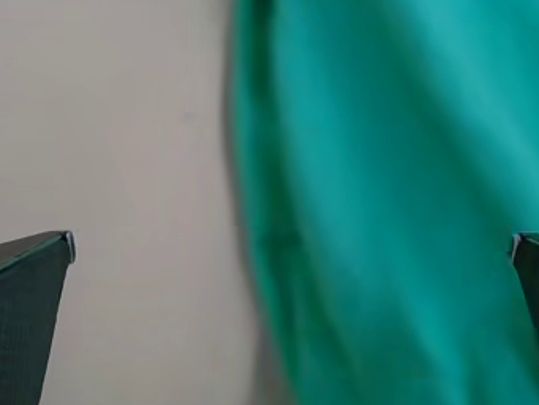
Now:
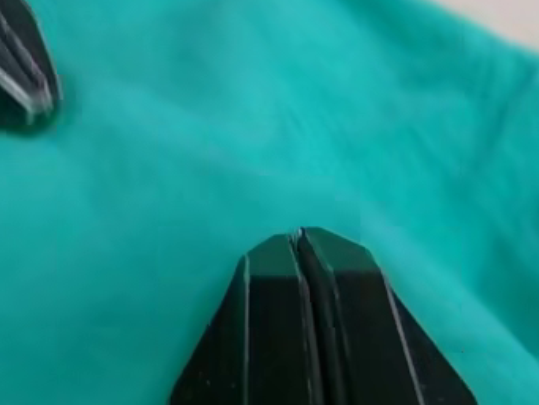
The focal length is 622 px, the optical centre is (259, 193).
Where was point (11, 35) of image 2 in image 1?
out of view
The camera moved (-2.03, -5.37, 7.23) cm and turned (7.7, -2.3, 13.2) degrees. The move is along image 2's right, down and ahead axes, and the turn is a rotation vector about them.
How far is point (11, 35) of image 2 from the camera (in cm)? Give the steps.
In image 1: out of view, so can't triangulate
Depth ≈ 11.7 cm
